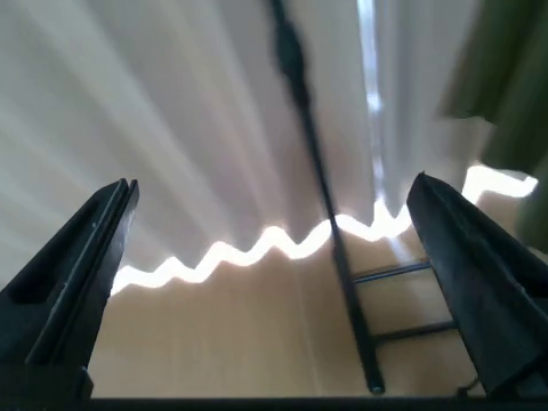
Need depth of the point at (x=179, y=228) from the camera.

Roughly 104.0 centimeters

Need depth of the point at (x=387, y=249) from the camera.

Roughly 106.6 centimeters

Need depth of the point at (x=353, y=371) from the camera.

Roughly 93.4 centimeters

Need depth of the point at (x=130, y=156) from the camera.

Roughly 80.2 centimeters

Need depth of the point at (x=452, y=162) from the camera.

Roughly 97.0 centimeters

